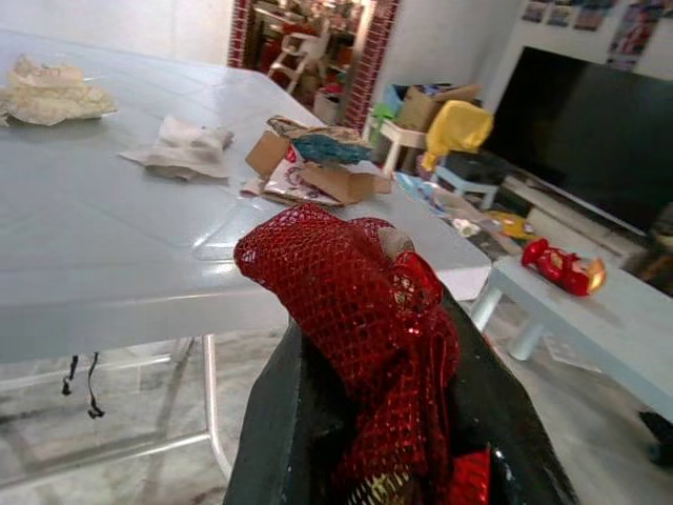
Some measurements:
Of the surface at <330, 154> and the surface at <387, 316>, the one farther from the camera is the surface at <330, 154>.
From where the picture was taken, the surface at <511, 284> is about 40 inches away.
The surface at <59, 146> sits 17 inches from the camera.
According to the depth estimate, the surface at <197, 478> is 35 inches from the camera.
